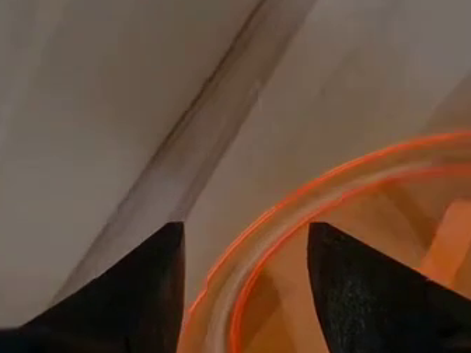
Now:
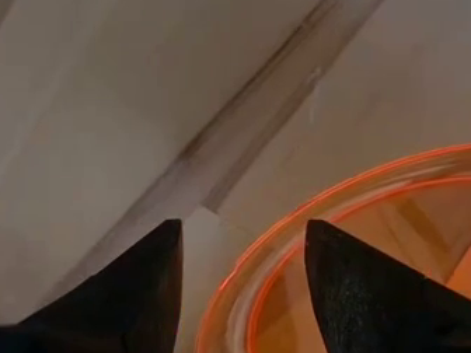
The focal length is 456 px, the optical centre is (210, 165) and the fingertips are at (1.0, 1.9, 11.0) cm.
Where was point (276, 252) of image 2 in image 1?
[246, 261]
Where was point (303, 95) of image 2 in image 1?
[250, 103]
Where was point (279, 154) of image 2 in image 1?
[239, 159]
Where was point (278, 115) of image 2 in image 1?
[231, 122]
